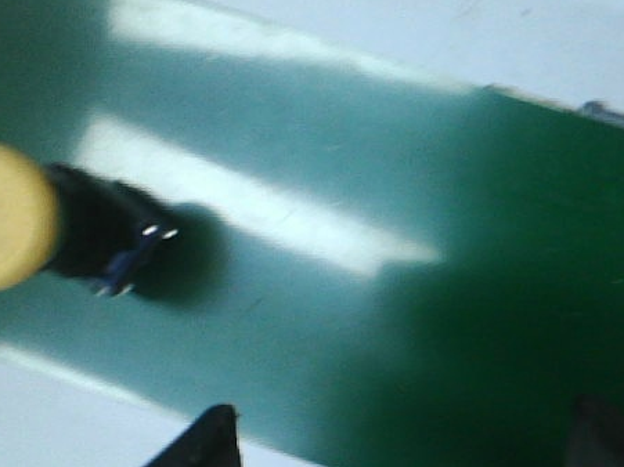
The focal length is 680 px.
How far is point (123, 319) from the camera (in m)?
0.239
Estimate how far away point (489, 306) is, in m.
0.234
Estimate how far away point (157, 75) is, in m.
0.239
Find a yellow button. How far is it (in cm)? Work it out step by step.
Pixel: (10, 201)
Edge pixels: (11, 149), (11, 285)
Size in the image = 285 - 149 = 136 px
Real size ~ 3.4 cm
Depth = focal length * real size / size in the image = 680 * 3.4 / 136 = 17.0 cm
